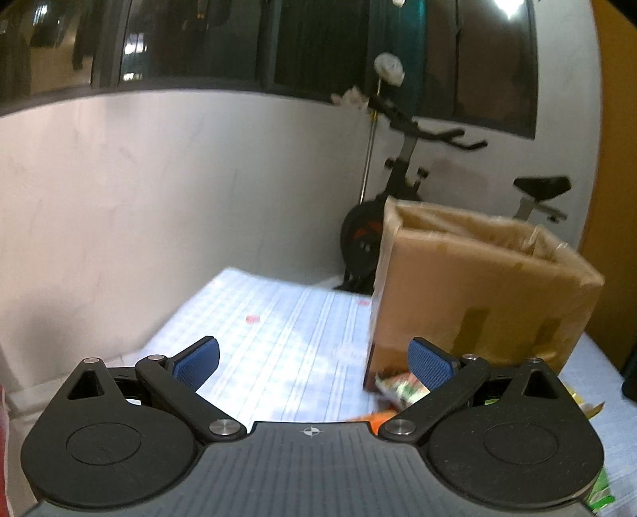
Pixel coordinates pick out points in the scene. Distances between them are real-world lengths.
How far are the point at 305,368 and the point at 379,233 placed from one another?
1.121 metres

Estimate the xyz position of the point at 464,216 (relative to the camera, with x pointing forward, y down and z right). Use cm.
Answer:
(42.4, -9.2, 25.4)

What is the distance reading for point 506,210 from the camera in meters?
1.122

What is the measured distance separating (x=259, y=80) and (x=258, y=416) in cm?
135.6

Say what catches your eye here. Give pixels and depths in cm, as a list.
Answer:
- blue-white checked cloth [278, 338]: 43.9 cm
- open brown cardboard box [482, 290]: 28.6 cm
- white wall [159, 199]: 95.7 cm
- exercise bike [401, 191]: 126.0 cm

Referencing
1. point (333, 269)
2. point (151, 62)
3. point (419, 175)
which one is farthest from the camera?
point (333, 269)

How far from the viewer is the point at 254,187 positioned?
1.206m

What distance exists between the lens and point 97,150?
2.431ft

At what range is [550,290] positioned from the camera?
0.258m

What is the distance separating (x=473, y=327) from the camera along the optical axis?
303 mm

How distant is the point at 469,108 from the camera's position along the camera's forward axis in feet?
3.936

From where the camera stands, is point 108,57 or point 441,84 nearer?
point 108,57

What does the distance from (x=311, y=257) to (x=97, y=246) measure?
1.038 m

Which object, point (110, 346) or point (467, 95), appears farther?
point (467, 95)

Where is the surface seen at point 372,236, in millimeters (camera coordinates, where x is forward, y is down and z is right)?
(1434, -185, 326)

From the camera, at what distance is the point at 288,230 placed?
1.413 metres

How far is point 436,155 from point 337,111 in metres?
0.550

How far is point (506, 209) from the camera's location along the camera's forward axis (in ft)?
3.668
